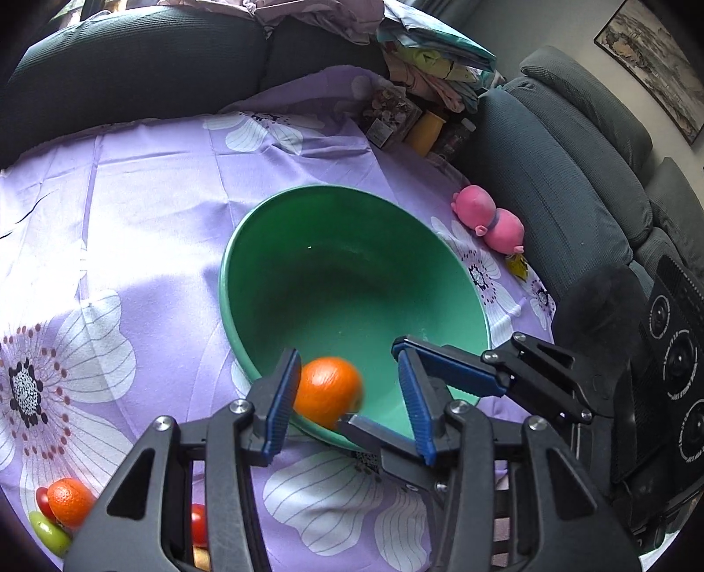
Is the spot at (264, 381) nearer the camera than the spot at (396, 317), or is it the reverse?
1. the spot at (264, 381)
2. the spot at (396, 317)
1
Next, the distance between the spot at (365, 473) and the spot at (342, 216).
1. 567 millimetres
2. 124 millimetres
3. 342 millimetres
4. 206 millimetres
4
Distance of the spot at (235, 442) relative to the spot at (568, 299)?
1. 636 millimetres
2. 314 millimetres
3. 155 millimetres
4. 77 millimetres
1
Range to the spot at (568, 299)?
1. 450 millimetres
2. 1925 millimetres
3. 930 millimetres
1
